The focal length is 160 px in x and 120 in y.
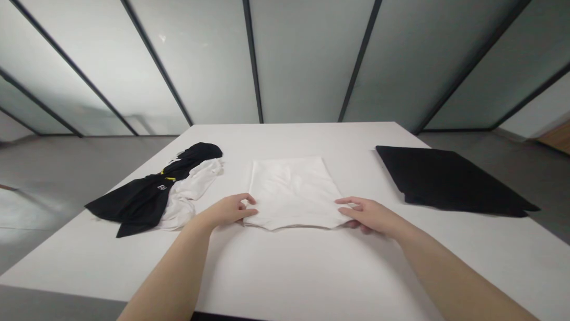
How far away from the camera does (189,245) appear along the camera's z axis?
0.285 metres

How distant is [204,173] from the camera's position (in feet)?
1.837

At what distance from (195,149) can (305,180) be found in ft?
1.739

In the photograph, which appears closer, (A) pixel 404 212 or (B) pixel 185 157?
(A) pixel 404 212

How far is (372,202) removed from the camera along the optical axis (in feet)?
1.322

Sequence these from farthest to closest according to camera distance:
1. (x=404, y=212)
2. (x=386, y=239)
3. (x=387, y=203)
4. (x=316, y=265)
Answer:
(x=387, y=203) → (x=404, y=212) → (x=386, y=239) → (x=316, y=265)

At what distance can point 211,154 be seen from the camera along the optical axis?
682 mm

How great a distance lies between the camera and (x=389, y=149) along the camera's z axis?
27.92 inches

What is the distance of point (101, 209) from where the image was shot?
43.9cm

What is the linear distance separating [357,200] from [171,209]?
51.3 centimetres

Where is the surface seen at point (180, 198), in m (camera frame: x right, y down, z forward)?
(-0.329, 0.155, 0.468)

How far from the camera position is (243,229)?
39.4 cm

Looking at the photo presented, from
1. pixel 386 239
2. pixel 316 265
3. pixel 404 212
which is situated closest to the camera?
pixel 316 265

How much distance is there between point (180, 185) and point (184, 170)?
0.294ft

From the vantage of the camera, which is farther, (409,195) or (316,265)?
(409,195)

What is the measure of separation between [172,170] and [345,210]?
0.614m

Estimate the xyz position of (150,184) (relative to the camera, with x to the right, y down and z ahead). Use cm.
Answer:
(-47.0, 10.8, 51.6)

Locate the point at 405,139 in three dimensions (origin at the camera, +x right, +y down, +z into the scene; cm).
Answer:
(54.1, -12.7, 81.3)

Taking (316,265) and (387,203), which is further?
(387,203)

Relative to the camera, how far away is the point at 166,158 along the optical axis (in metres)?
0.672

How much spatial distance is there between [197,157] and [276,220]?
480 millimetres

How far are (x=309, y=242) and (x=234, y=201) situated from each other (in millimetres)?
221

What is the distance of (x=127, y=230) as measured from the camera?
1.242ft
